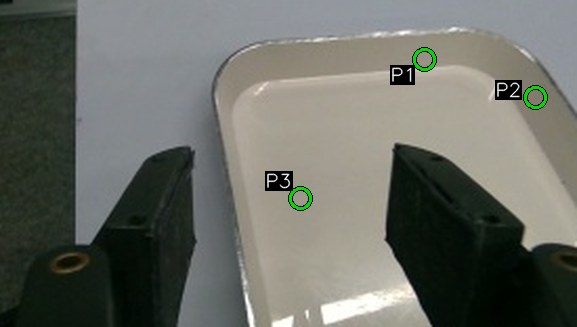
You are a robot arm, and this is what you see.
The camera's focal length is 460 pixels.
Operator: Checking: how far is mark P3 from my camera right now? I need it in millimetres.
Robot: 179 mm.
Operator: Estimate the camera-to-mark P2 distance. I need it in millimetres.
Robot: 212 mm.
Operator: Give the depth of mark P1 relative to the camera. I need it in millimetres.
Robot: 224 mm.
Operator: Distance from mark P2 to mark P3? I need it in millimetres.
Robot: 118 mm.
